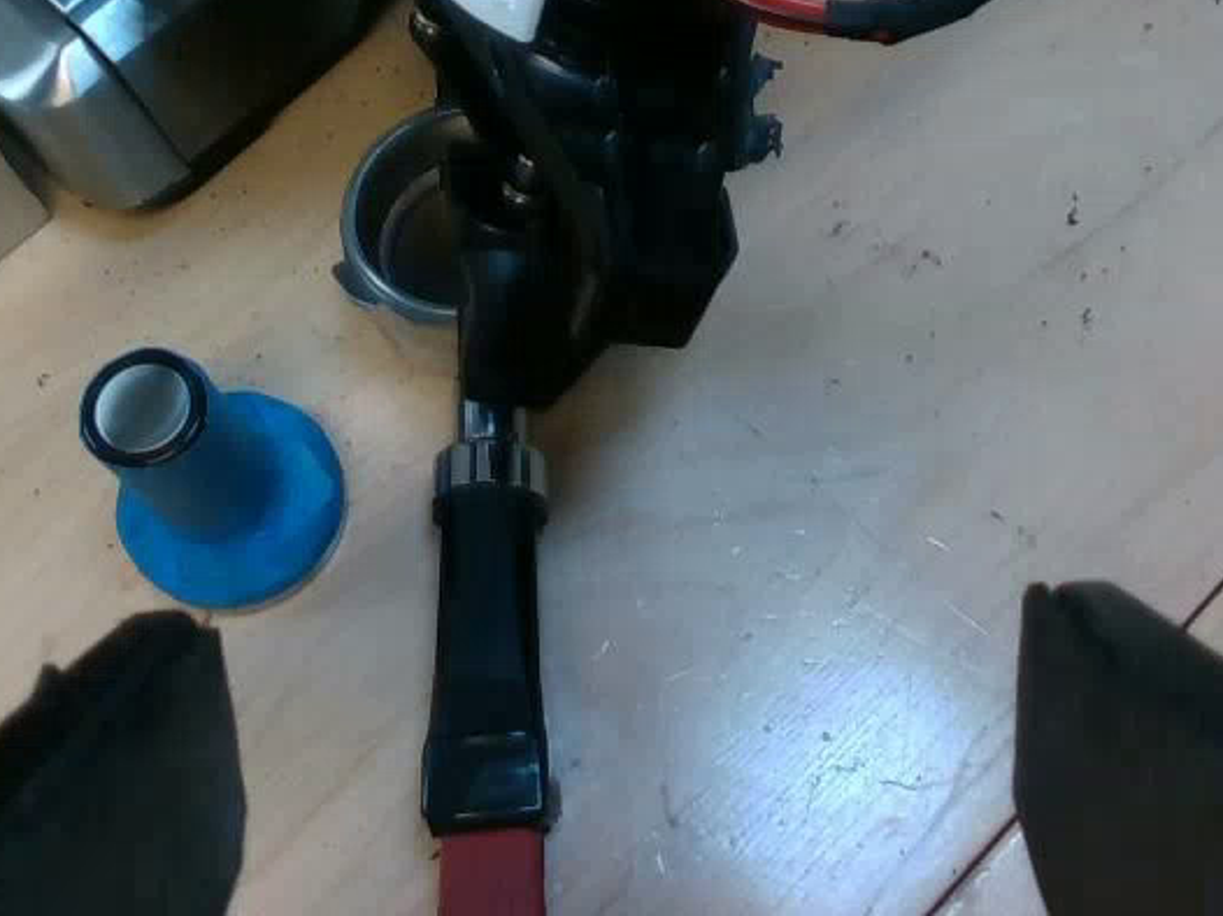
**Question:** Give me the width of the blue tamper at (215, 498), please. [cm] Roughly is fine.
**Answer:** Around 5cm, I'd say.

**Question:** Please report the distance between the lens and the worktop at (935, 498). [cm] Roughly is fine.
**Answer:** That's 33cm.

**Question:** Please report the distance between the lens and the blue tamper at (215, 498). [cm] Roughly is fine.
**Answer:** About 29cm.

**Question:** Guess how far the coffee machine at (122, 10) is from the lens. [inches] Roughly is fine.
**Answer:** I'd say 12in.

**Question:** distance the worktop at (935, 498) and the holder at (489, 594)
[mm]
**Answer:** Looks like 107mm.

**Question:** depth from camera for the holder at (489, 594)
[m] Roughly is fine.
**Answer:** About 0.29m from the camera.

